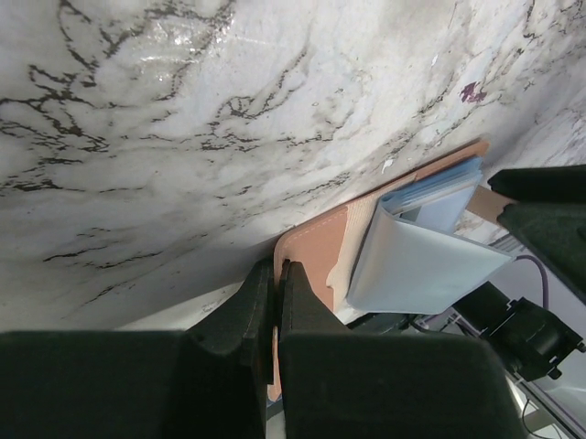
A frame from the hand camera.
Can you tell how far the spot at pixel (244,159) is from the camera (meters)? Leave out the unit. 0.102
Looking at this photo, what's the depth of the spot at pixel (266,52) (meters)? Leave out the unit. 0.083
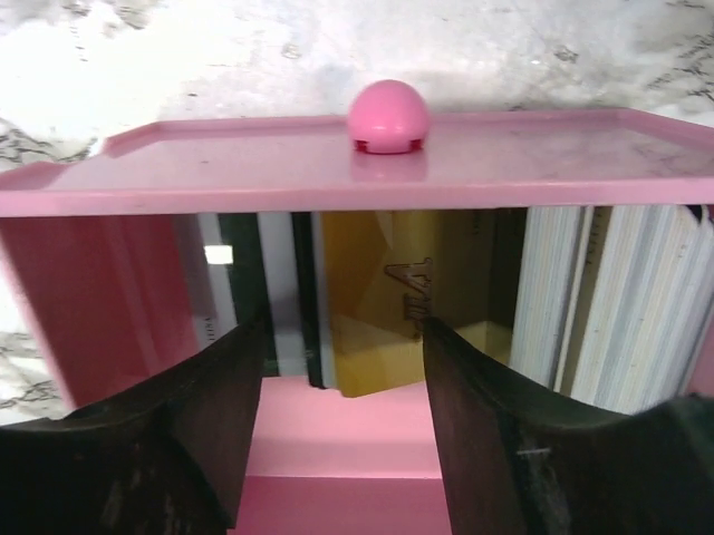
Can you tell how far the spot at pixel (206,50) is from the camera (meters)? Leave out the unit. 0.128
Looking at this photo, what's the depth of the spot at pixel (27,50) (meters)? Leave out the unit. 0.130
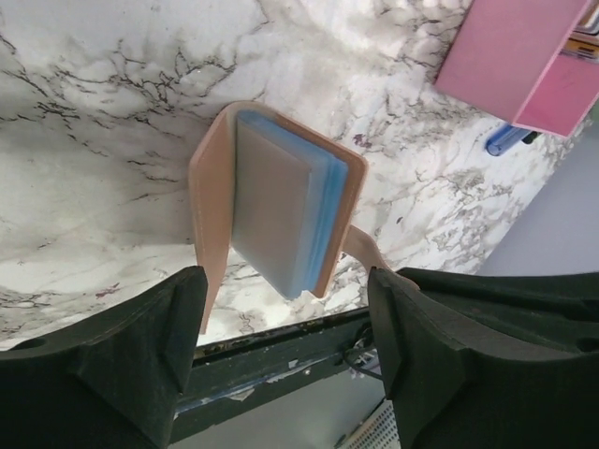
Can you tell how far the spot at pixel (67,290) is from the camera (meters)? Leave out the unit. 0.204
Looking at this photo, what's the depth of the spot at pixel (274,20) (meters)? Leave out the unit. 0.183
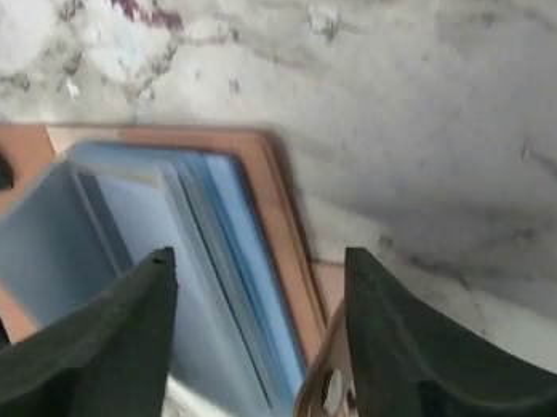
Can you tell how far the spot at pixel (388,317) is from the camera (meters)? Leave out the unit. 0.099
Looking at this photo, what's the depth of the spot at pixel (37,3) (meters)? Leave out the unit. 0.188
